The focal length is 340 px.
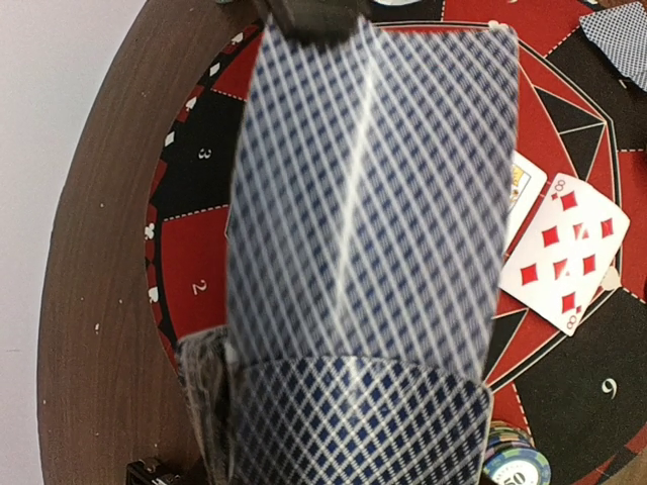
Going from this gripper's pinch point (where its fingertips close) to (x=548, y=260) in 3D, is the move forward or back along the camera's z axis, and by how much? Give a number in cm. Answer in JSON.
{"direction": "forward", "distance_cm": 7.7}

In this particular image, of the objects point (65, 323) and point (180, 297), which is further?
point (65, 323)

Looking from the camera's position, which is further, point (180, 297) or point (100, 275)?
point (100, 275)

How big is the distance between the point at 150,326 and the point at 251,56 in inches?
10.56

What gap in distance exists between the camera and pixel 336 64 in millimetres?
59

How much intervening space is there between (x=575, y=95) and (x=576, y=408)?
0.208 m

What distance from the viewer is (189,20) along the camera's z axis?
339mm

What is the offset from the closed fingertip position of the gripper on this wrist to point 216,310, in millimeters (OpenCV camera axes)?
(-89, -8, 152)

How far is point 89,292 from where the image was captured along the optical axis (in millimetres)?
313

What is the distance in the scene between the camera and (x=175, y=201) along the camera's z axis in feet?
0.916

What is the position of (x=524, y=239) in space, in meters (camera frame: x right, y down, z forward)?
(0.113, -0.007, 0.180)

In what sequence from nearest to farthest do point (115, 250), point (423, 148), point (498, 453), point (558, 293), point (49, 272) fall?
1. point (423, 148)
2. point (498, 453)
3. point (558, 293)
4. point (115, 250)
5. point (49, 272)

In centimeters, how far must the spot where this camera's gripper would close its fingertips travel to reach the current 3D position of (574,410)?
16.3

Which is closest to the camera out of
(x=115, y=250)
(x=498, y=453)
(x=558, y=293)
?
(x=498, y=453)

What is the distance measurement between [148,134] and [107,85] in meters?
0.188

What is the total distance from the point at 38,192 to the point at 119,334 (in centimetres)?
26.7

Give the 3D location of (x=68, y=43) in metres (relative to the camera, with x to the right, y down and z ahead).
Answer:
(-0.386, -0.303, 0.325)

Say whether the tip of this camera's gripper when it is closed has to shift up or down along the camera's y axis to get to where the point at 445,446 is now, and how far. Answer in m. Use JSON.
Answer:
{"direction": "up", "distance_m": 0.021}

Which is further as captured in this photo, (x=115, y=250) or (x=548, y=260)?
(x=115, y=250)

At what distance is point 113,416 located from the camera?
0.276 m

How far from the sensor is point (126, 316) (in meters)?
0.284

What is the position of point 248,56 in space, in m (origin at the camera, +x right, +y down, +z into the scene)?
(-0.082, -0.188, 0.282)

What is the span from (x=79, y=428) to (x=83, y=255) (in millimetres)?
216

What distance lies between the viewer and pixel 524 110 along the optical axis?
19.2 cm

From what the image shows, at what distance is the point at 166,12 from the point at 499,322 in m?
0.551

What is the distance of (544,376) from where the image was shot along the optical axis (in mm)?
165

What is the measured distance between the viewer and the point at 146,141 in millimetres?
315
